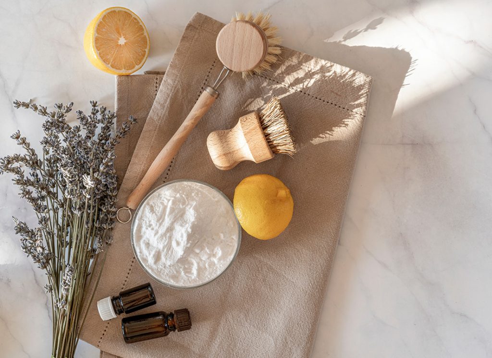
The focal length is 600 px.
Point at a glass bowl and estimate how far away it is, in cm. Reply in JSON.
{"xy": [143, 203], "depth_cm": 59.5}
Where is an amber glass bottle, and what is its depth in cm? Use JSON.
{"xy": [154, 325], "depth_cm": 60.7}
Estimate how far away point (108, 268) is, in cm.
61.6
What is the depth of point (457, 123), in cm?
63.6
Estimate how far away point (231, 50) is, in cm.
58.7
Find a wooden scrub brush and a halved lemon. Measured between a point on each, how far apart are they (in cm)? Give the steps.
Wooden scrub brush: at (237, 57), depth: about 58.7 cm
Halved lemon: at (116, 41), depth: about 60.7 cm
Difference across the image: about 12.3 cm
Depth difference = 60.7 - 58.7 = 2.0 cm
Distance = sqrt(difference across the image^2 + depth difference^2) = sqrt(12.3^2 + 2.0^2) = 12.5 cm
